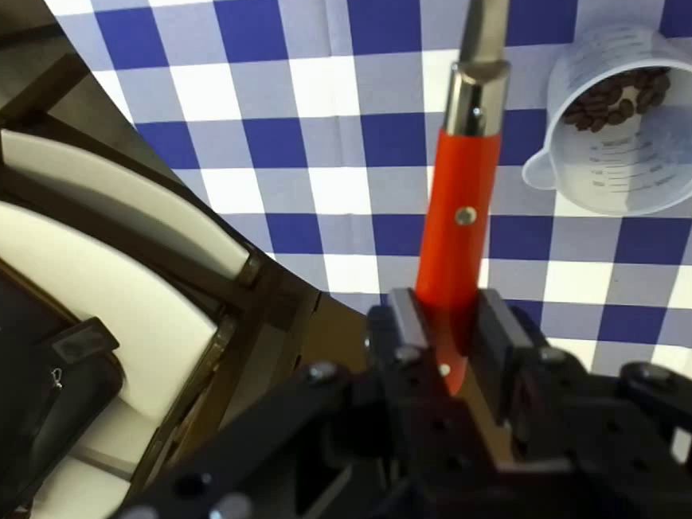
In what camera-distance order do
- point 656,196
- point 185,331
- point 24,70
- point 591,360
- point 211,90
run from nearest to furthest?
point 656,196 → point 211,90 → point 591,360 → point 185,331 → point 24,70

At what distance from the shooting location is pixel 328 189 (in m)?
0.447

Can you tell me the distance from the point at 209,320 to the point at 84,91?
843mm

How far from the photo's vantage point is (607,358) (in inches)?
19.45

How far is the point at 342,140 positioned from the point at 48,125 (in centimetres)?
80.9

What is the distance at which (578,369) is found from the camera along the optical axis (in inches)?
5.07

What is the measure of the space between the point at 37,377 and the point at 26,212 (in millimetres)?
284

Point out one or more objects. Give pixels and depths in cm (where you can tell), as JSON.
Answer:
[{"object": "handle", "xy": [458, 207], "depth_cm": 14.4}, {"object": "clear jug", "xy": [645, 166]}]

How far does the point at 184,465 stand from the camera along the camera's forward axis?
0.305 ft

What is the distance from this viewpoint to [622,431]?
9.9 centimetres

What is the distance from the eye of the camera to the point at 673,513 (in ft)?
0.259

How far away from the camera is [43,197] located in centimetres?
90.4

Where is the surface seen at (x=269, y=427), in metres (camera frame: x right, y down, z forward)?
(-0.013, 0.029, 0.102)

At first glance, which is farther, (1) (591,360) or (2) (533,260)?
(1) (591,360)

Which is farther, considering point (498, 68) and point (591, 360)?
point (591, 360)

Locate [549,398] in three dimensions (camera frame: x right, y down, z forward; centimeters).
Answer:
(3.9, 2.7, 11.2)

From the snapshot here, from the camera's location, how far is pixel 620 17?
333 mm

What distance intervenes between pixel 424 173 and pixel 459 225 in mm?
282
